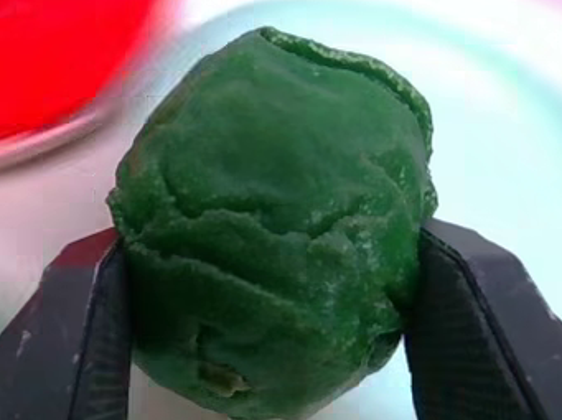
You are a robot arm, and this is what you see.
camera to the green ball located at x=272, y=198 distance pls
Approximately 3.0 inches.
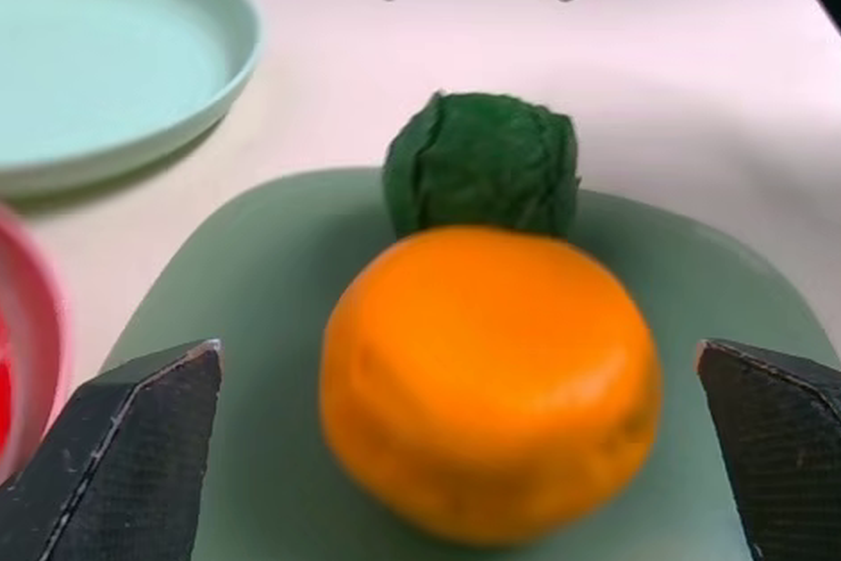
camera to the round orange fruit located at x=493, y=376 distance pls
Approximately 5.3 inches.
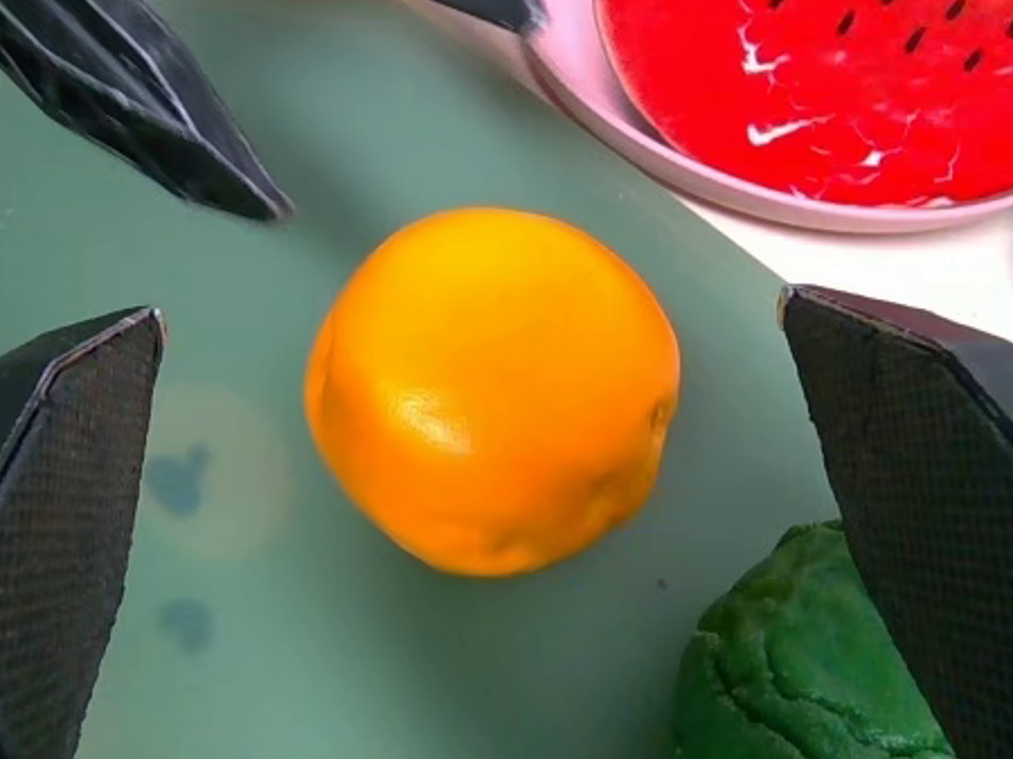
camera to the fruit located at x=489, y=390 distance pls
Approximately 5.9 inches.
